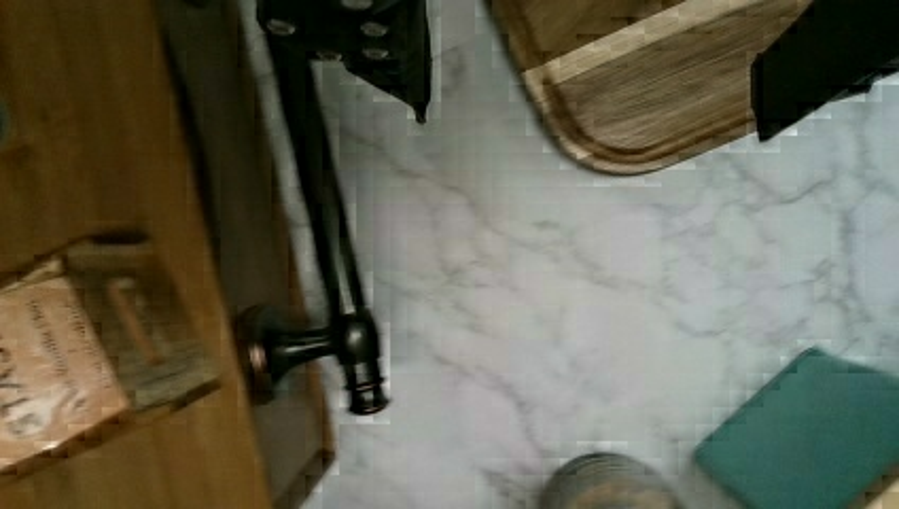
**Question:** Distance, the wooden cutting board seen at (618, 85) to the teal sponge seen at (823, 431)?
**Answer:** They're about 23.1 cm apart.

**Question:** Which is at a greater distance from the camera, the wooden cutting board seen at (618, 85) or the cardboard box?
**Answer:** the wooden cutting board

